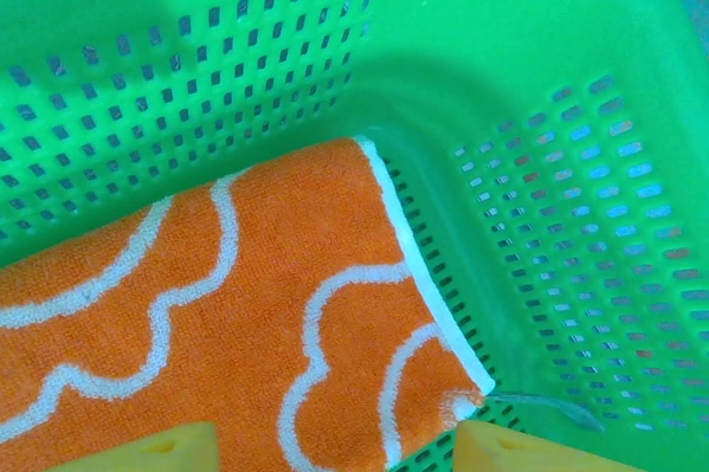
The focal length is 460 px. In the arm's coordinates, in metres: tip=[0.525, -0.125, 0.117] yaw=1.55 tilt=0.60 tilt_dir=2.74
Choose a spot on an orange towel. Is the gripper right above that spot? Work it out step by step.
Orange towel: pixel (189, 322)
Spot straight below the gripper: (287, 389)
Error right in the picture ≈ -0.032 m
Error up in the picture ≈ 0.023 m
Picture right, in the arm's axes = (cos(yaw), sin(yaw)) = (cos(1.55), sin(1.55)) = (0.021, 1.000)
Picture up, in the arm's axes = (-sin(yaw), cos(yaw)) = (-1.000, 0.021)
Move = error right × picture right + error up × picture up = -0.032 × (0.021, 1.000) + 0.023 × (-1.000, 0.021) = (-0.024, -0.032) m
Target = tip + move = (0.525, -0.125) + (-0.024, -0.032) = (0.501, -0.157) m
Length of the move = √((-0.024)² + (-0.032)²) = 0.040 m
Lined up (within 0.02 m)? 0.040 ≥ 0.02, so no
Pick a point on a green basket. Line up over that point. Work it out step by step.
Green basket: pixel (567, 226)
Spot straight below the gripper: (287, 389)
Error right in the picture ≈ 0.099 m
Error up in the picture ≈ 0.058 m
Picture right, in the arm's axes = (cos(yaw), sin(yaw)) = (cos(1.55), sin(1.55)) = (0.021, 1.000)
Picture up, in the arm's axes = (-sin(yaw), cos(yaw)) = (-1.000, 0.021)
Move = error right × picture right + error up × picture up = 0.099 × (0.021, 1.000) + 0.058 × (-1.000, 0.021) = (-0.056, 0.100) m
Target = tip + move = (0.525, -0.125) + (-0.056, 0.100) = (0.469, -0.025) m
Length of the move = √((-0.056)² + 0.100²) = 0.115 m
Lined up to begin with (within 0.02 m)? 0.115 ≥ 0.02, so no
